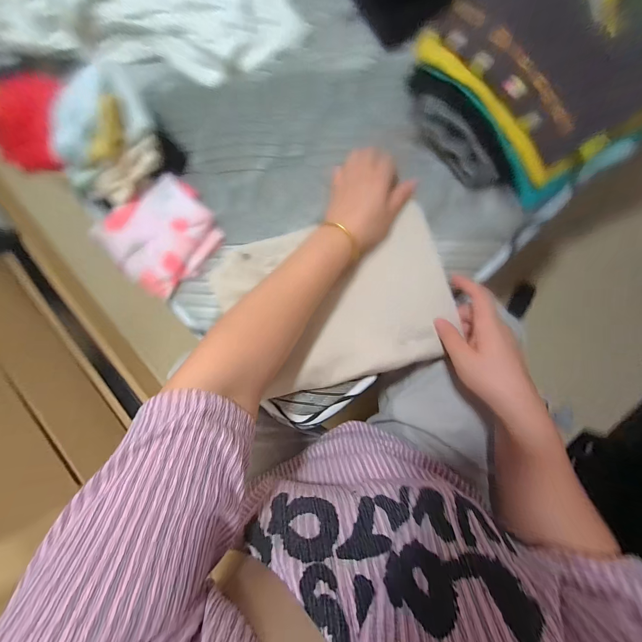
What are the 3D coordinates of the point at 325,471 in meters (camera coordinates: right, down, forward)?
(0.006, 0.195, 0.355)

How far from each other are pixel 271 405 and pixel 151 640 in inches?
10.55

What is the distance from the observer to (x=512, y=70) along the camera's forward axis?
12.79 inches

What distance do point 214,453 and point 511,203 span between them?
0.47 metres

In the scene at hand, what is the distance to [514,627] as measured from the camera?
0.551ft

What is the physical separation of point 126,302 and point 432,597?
1.49m

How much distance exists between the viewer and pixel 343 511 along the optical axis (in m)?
0.25

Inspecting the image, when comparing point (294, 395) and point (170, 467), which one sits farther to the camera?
point (294, 395)

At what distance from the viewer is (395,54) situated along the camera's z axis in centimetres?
43.5

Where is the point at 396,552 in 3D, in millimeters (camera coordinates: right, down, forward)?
(54, 167, 197)

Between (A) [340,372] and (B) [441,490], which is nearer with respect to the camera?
(B) [441,490]

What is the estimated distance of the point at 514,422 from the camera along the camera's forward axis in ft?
0.94

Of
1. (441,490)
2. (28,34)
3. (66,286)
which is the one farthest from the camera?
(66,286)

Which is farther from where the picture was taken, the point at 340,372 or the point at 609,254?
the point at 609,254

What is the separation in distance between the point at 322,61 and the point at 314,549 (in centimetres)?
65.1

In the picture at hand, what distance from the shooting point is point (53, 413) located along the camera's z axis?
0.70 metres

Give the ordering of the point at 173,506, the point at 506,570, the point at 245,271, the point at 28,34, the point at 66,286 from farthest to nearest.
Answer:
the point at 66,286 → the point at 28,34 → the point at 245,271 → the point at 506,570 → the point at 173,506

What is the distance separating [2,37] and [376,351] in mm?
807

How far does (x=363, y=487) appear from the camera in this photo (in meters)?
0.29

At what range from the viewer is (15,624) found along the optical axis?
135 millimetres

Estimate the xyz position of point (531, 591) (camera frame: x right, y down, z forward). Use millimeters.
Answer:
(143, 184, 186)

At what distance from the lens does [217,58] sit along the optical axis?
44.9 cm

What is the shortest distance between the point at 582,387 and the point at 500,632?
1.09 metres
